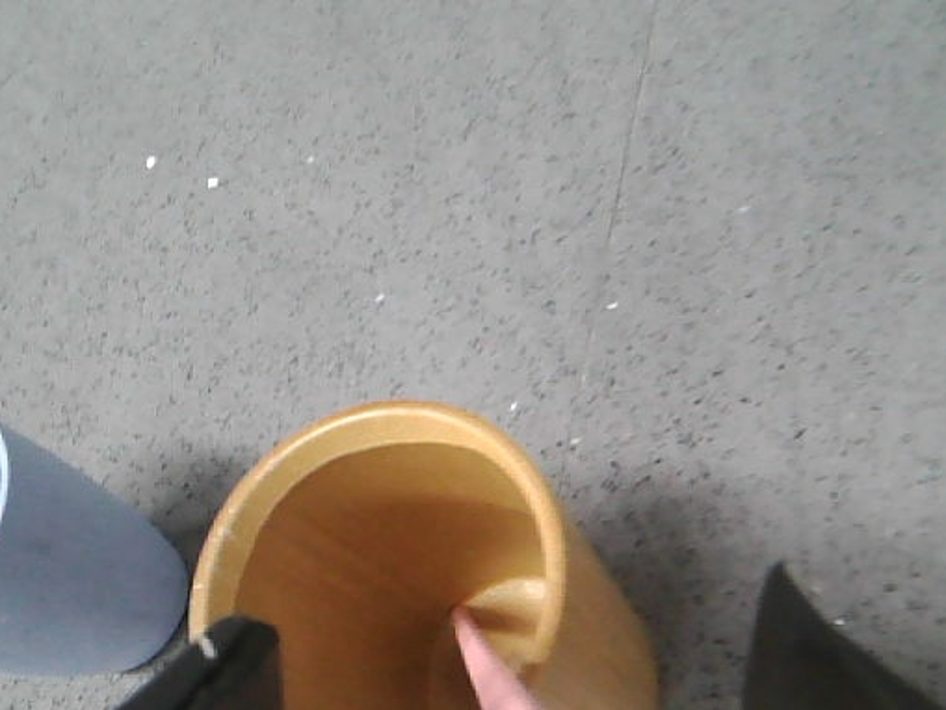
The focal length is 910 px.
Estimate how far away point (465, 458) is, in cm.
20.8
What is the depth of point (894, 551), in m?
0.284
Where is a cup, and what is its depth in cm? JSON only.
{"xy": [36, 575], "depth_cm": 27.0}
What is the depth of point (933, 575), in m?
0.277
